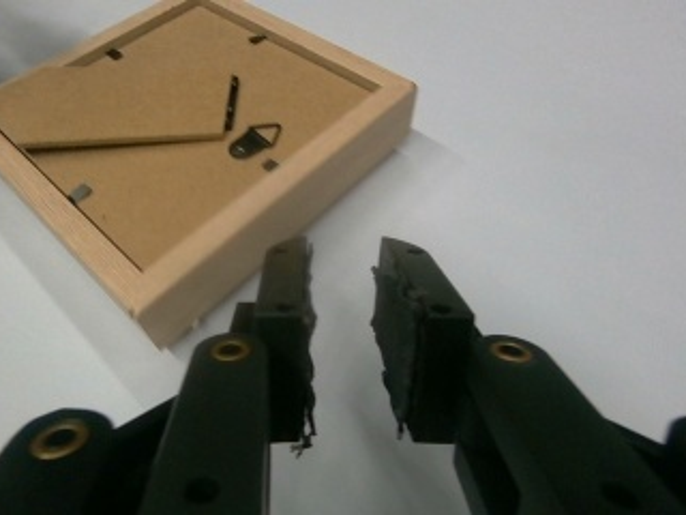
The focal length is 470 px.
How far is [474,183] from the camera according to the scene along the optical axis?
179 millimetres

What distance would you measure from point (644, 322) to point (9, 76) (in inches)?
11.22

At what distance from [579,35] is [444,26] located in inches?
2.49

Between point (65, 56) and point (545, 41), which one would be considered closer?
point (65, 56)

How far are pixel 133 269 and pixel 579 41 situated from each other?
22.7cm

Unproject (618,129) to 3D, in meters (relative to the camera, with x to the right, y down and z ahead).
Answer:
(0.109, -0.051, 0.197)

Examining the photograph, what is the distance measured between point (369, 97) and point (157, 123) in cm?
7.1

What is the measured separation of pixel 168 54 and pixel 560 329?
0.171 metres

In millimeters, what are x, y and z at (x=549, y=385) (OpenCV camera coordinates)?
(28, 17, 67)

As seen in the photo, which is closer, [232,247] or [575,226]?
[232,247]

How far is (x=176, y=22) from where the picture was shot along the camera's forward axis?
0.190 metres

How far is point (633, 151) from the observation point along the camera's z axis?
0.623 feet

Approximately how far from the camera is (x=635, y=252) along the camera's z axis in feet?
0.534

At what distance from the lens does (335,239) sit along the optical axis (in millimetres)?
163

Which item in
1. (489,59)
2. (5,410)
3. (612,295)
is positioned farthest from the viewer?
(489,59)

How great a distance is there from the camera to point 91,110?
0.153m

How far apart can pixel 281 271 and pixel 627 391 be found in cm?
10.8

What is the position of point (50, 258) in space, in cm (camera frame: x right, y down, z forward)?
(-10.4, 0.0, 15.5)

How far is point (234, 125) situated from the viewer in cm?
15.5

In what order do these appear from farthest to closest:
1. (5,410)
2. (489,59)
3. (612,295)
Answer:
(489,59) → (612,295) → (5,410)

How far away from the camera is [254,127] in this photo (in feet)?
0.502

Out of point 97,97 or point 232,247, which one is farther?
point 97,97

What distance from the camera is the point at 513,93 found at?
0.209m
